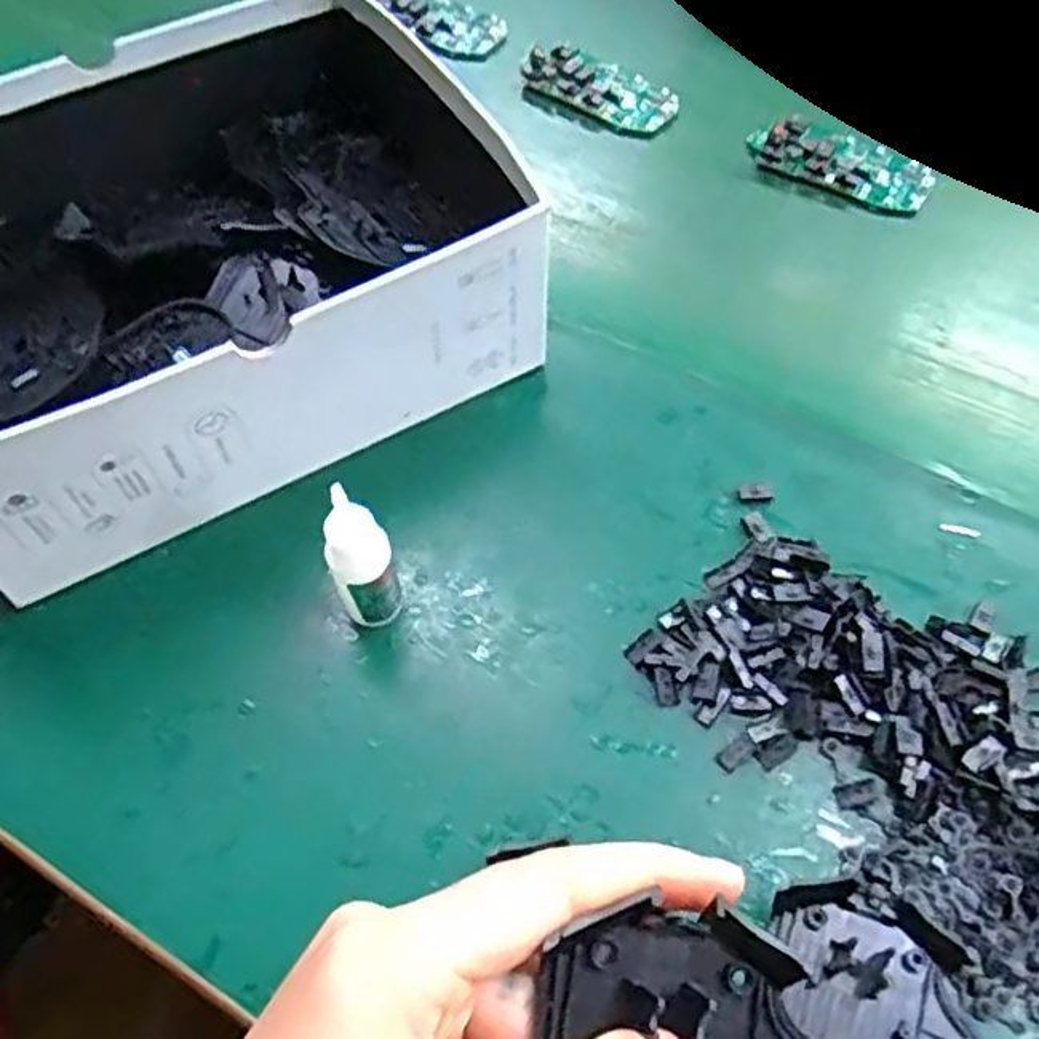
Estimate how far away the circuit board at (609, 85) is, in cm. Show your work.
Endpoints: (524, 58), (671, 124)
Real size ≈ 9.3 cm
Apparent size = √((671 - 524)² + (124 - 58)²) = 161 px
Focal length ≈ 920 px
Distance from the camera = focal length × real size / apparent size = 920 × 9.3 / 161 = 53.1 cm
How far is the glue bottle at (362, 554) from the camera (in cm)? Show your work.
Endpoints: (338, 481), (375, 628)
Real size ≈ 5.2 cm
Apparent size = √((375 - 338)² + (628 - 481)²) = 152 px
Distance from the camera = focal length × real size / apparent size = 920 × 5.2 / 152 = 31.5 cm
